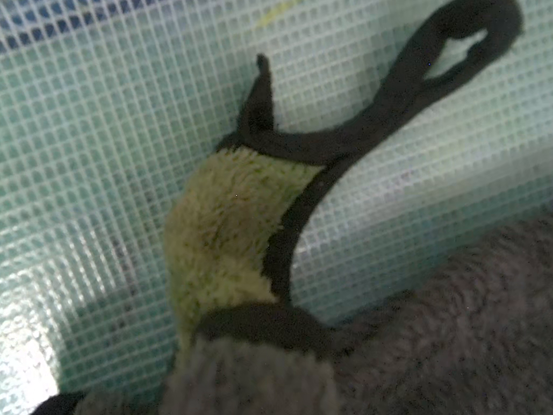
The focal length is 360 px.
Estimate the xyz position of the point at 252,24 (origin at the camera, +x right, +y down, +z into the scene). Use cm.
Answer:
(-0.7, -4.8, 9.7)

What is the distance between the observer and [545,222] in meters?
0.12

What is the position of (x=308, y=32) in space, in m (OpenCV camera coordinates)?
(0.009, -0.047, 0.103)

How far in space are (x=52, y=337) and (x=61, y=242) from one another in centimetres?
2.7

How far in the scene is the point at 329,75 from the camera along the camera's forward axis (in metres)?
0.11

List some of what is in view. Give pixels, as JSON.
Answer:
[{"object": "dark grey cloth", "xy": [481, 316]}]

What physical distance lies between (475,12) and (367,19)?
0.03 metres

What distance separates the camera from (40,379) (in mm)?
102

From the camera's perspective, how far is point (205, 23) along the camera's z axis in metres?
0.09

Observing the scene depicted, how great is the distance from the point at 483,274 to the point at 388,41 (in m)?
0.07

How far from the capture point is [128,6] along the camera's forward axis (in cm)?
8.6

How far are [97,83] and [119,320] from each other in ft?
0.21

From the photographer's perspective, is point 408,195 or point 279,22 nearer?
point 279,22

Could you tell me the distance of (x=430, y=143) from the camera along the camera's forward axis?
0.401 feet

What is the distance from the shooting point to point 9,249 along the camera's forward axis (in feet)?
0.30

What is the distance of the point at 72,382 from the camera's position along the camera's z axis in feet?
0.34

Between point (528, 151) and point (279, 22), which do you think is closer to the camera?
point (279, 22)

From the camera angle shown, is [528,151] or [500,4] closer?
[500,4]
